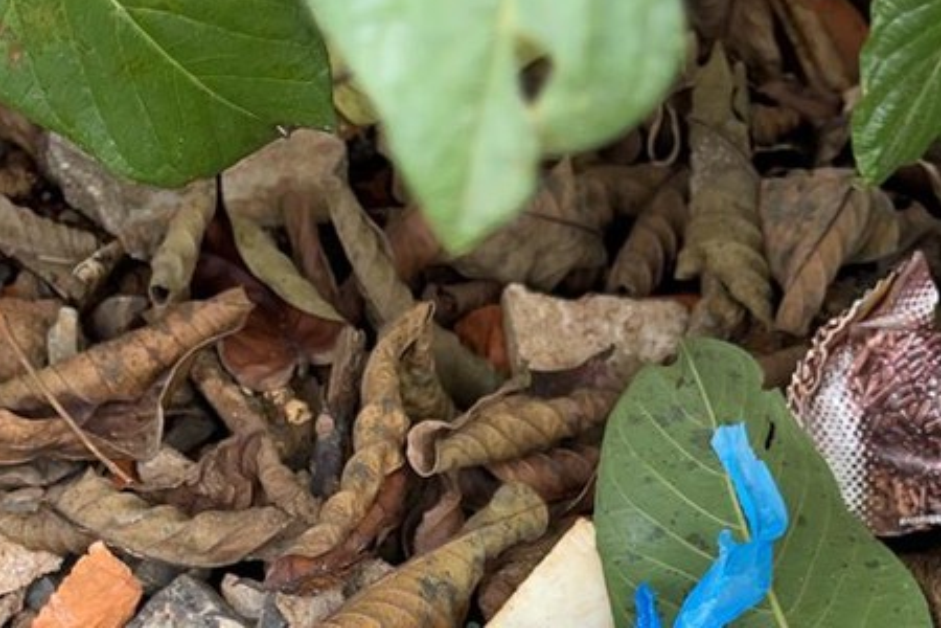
Set the gripper width for the curled dry leaf seen at [724, 206]: how wide is it? Tell me briefly.
23 mm

Distance between the small stone seen at [3, 568] and the curled dry leaf seen at [724, 206] please
Tell me briefly.
Just about 269 mm.

